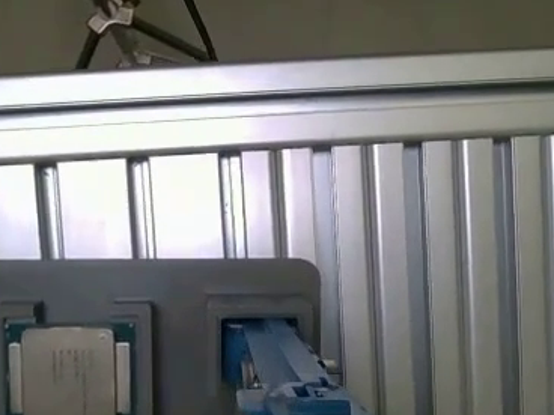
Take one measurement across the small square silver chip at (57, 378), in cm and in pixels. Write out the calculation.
Real size ≈ 3.7 cm
Edges: (21, 378), (115, 378)
Size in the image = 115 - 21 = 94 px
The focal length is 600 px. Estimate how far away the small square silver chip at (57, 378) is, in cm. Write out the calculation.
Distance = focal length × real size / size in the image = 600 × 3.7 / 94 = 23.6 cm
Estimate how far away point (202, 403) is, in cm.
25.1
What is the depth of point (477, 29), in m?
1.06
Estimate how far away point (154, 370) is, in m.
0.25
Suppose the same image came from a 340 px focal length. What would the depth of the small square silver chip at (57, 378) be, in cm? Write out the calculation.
Distance = focal length × real size / size in the image = 340 × 3.7 / 94 = 13.4 cm
